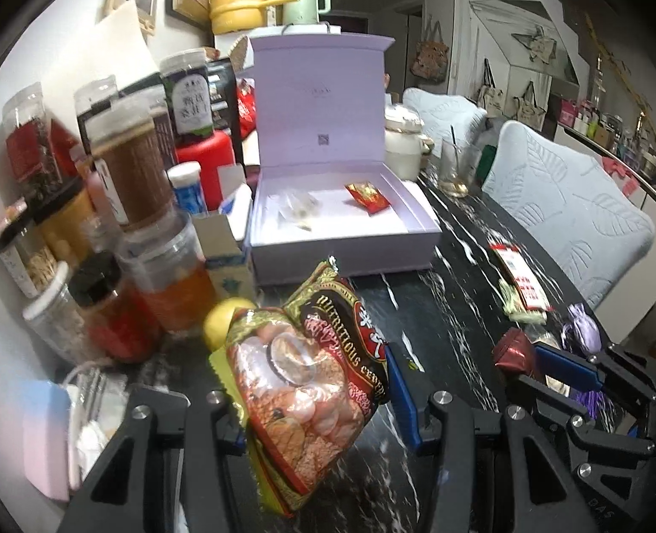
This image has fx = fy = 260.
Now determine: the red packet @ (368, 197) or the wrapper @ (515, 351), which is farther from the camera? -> The red packet.
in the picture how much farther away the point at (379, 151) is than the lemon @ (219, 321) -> Roughly 237mm.
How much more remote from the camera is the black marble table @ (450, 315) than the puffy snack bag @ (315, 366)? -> Roughly 193mm.
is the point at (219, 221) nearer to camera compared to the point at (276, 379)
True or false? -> False.
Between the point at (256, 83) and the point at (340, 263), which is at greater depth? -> The point at (256, 83).
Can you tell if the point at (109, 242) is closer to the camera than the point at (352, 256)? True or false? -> True.
